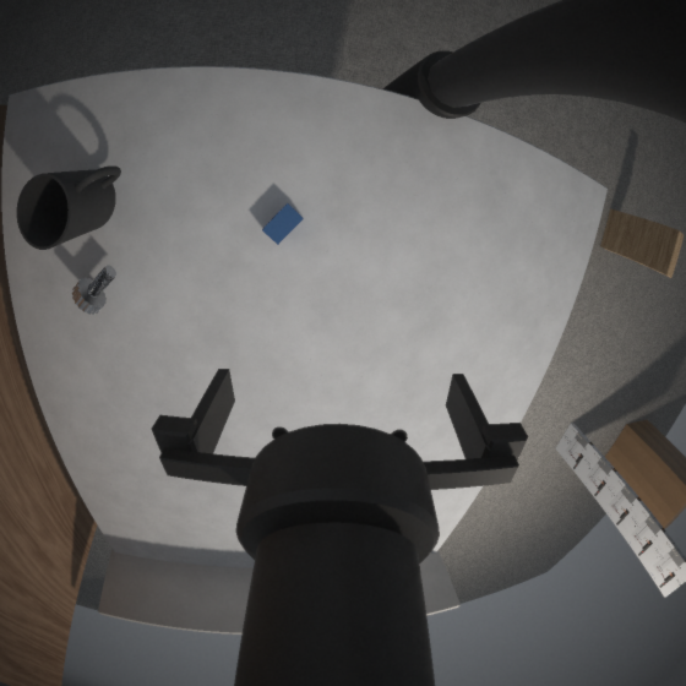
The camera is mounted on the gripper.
Question: Which is further into the scene, the surface at (184, 524) or the mug at pixel (52, 207)?
Options: the surface at (184, 524) | the mug at pixel (52, 207)
Answer: the surface at (184, 524)

Question: the surface at (488, 406) vs the bolt at pixel (92, 292), which is further away
Options: the bolt at pixel (92, 292) | the surface at (488, 406)
Answer: the surface at (488, 406)

Question: Tell me how far it is between the block at pixel (282, 223) and the mug at pixel (52, 207).
Options: 202.6 centimetres | 55.0 centimetres | 105.5 centimetres | 28.6 centimetres
Answer: 28.6 centimetres

Question: Which of the surface at (116, 66) or the surface at (39, 284) is the shorter distance from the camera?
Options: the surface at (116, 66) | the surface at (39, 284)
Answer: the surface at (39, 284)

Question: Can you estimate how far the surface at (380, 244) is from the bolt at pixel (92, 292)?
Options: 59.2 centimetres | 36.6 centimetres
Answer: 36.6 centimetres

Question: The surface at (380, 244) vs the surface at (259, 53): is the first one nearer the camera?
Options: No | Yes
Answer: Yes

Question: Compute the depth of the block at pixel (282, 223) in camera coordinates.
Options: 56.8 centimetres | 35.8 centimetres | 22.5 centimetres | 14.2 centimetres
Answer: 35.8 centimetres

